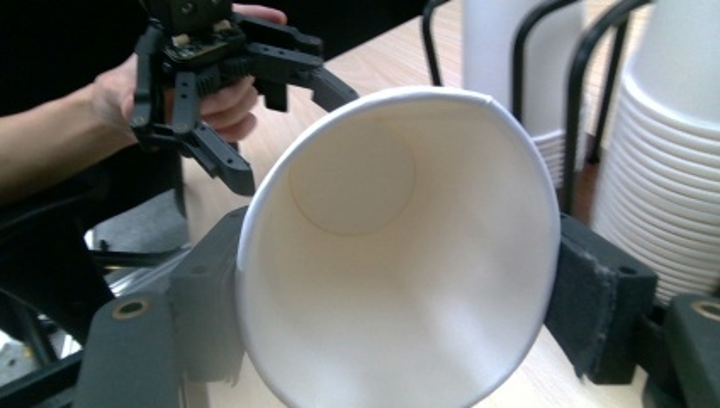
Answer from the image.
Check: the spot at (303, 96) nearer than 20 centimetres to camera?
nope
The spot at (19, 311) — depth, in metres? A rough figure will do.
0.89
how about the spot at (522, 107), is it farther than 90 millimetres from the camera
yep
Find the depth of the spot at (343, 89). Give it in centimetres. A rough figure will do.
23
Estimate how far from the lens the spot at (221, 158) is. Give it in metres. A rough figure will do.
0.18
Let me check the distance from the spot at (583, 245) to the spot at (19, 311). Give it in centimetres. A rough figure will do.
121
